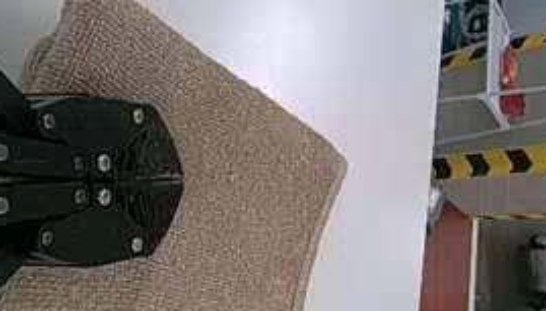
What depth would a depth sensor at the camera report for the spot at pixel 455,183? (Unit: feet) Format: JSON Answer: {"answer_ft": 7.3}
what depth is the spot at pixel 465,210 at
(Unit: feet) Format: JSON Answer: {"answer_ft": 8.4}
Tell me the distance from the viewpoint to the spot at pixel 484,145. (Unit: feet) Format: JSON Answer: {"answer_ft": 6.6}
